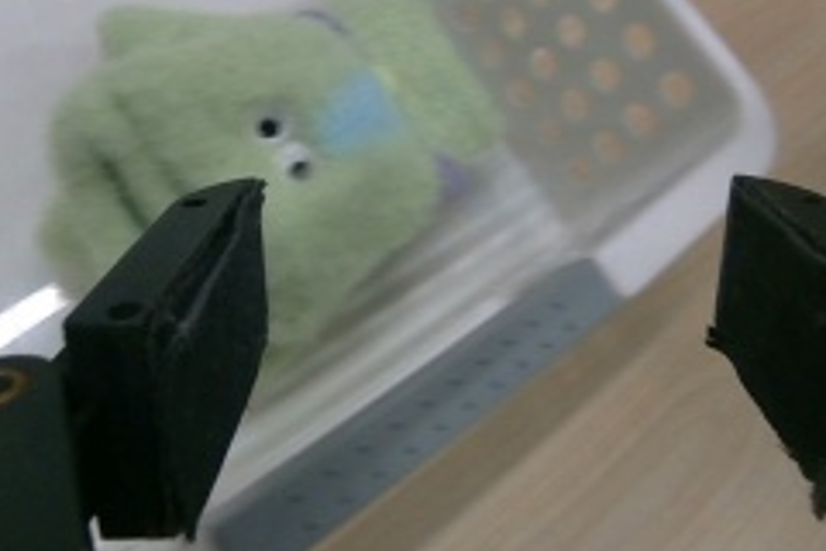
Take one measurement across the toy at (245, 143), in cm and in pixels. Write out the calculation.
Physical size ≈ 7.7 cm
Endpoints: (97, 68), (419, 232)
Apparent size = sqrt((419 - 97)^2 + (232 - 68)^2) = 361 px
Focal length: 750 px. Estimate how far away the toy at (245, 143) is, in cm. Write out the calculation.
Distance from the camera = focal length * physical size / apparent size = 750 * 7.7 / 361 = 16.0 cm
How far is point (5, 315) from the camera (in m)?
0.18
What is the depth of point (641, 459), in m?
0.21
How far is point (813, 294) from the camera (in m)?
0.08
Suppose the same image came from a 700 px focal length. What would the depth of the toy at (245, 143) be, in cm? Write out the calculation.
Distance from the camera = focal length * physical size / apparent size = 700 * 7.7 / 361 = 14.9 cm
